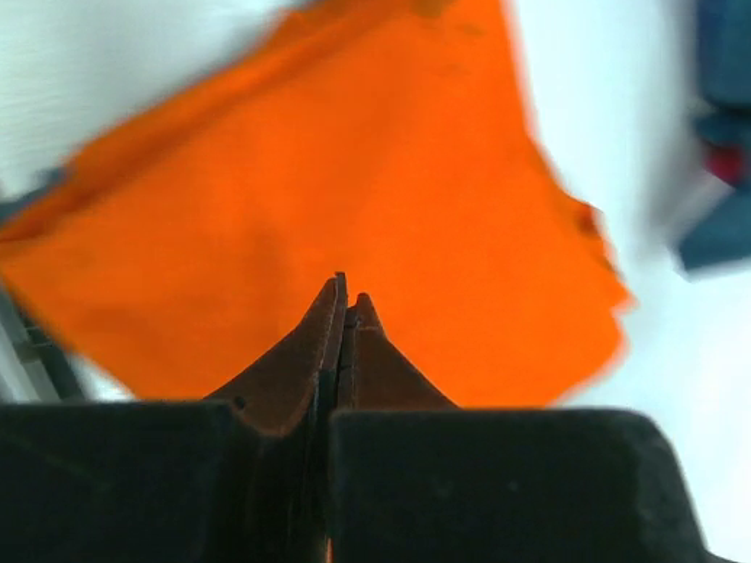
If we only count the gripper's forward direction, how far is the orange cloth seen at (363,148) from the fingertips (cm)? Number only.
7.8
